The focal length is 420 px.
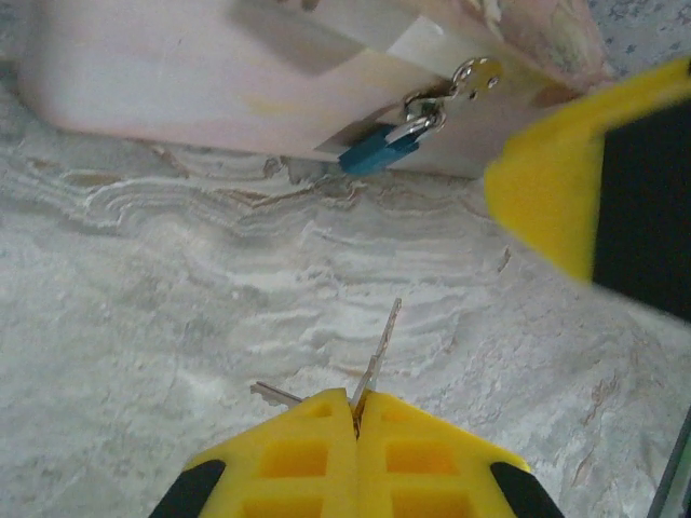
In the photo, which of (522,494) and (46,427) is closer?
(522,494)

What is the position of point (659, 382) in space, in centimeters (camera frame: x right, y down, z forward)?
(27.3, 10.6, 36.1)

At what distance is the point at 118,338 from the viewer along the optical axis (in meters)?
0.121

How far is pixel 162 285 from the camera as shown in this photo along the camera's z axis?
0.436 feet

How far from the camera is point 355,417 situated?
0.079 meters

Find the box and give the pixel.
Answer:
(194,76)

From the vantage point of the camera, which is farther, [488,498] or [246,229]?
[246,229]

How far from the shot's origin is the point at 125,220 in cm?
13.2

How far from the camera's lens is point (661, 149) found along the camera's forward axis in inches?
2.78

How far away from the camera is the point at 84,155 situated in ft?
0.425

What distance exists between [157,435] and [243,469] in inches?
2.80

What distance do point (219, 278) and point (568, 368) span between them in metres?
0.238

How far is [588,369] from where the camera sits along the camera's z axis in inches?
11.46

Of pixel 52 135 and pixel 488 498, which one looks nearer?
pixel 488 498

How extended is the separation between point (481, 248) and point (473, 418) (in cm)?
9.7

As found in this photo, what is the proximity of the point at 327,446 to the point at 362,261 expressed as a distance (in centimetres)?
12.3

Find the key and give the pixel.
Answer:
[381, 348]

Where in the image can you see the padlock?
(376, 150)

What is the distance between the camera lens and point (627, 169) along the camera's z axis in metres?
0.075

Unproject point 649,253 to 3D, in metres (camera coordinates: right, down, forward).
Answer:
(0.058, -0.001, 0.079)
